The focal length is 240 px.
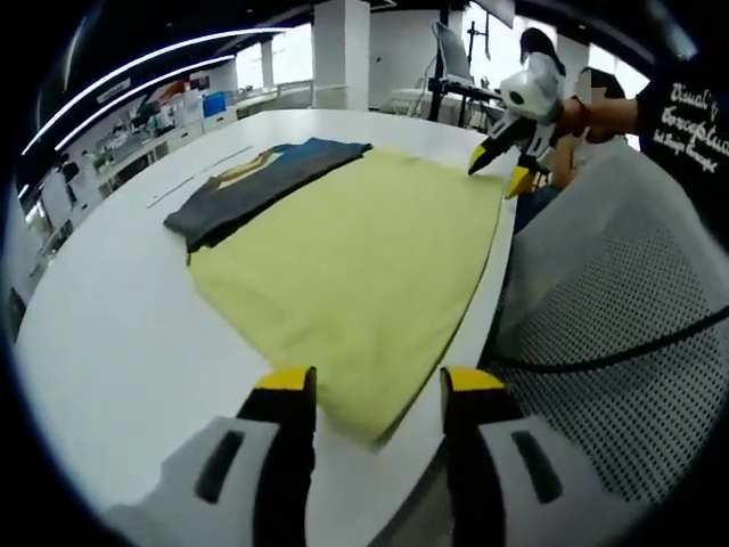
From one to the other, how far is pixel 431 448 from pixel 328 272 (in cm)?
14.8

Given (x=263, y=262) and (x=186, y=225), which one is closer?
(x=263, y=262)

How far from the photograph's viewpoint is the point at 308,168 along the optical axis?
1.097 feet

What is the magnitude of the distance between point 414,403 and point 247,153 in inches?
21.90

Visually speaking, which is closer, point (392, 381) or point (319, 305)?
point (392, 381)

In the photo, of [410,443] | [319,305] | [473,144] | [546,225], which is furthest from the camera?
[473,144]

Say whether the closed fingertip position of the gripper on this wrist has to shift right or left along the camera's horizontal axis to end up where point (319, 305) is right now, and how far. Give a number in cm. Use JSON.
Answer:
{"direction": "left", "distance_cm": 3.8}

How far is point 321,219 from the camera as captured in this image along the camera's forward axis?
244 millimetres

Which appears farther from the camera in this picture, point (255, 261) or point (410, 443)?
point (255, 261)

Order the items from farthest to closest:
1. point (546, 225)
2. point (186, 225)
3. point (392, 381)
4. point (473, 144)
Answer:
point (473, 144) → point (186, 225) → point (546, 225) → point (392, 381)

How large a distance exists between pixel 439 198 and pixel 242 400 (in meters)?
0.284

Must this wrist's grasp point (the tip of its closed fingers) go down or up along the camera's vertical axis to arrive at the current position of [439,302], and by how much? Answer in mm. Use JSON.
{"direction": "up", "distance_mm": 25}

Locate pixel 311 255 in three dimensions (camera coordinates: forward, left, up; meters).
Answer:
(0.206, 0.056, 0.012)

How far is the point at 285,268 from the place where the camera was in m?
0.195

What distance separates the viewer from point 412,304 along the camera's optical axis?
0.173 metres

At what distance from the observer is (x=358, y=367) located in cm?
13.9

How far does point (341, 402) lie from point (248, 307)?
0.329 feet

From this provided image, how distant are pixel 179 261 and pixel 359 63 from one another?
4.894 metres

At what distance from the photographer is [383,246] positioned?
215 millimetres

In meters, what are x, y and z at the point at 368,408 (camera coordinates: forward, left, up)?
(0.121, 0.004, -0.080)

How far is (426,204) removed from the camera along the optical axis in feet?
0.879

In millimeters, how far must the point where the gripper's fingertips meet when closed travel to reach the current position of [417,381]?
34

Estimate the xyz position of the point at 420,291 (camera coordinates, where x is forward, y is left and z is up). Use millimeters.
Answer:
(182, -35, -17)

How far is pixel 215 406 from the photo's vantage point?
11.2 centimetres

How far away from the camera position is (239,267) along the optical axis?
19.3cm

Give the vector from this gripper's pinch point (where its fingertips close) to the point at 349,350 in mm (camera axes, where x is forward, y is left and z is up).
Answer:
(22, 14, -1)

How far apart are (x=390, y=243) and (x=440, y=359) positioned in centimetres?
11.5
